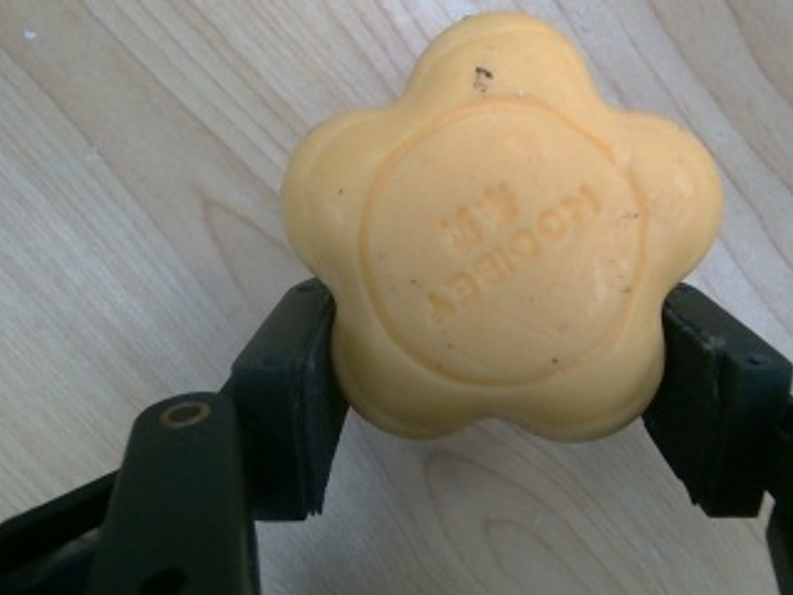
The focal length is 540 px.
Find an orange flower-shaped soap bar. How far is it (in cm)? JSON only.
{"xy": [504, 207], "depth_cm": 6.8}
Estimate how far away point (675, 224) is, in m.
0.07
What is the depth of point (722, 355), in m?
0.07
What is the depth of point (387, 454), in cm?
12.5
